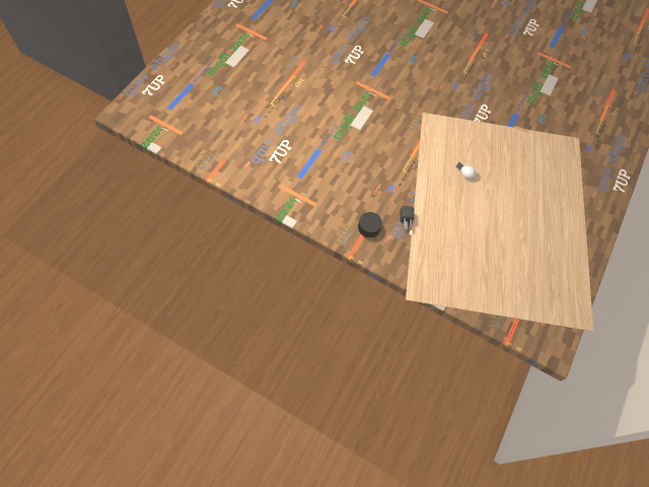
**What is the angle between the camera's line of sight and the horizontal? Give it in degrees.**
roughly 64 degrees

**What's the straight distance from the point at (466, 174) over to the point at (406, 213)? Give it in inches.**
roughly 6.9 inches

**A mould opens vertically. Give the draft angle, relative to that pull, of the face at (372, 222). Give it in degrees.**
roughly 90 degrees

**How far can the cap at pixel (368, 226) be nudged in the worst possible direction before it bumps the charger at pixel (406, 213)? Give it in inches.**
roughly 1.7 inches

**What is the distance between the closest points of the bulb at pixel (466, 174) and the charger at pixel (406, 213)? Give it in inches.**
roughly 5.9 inches

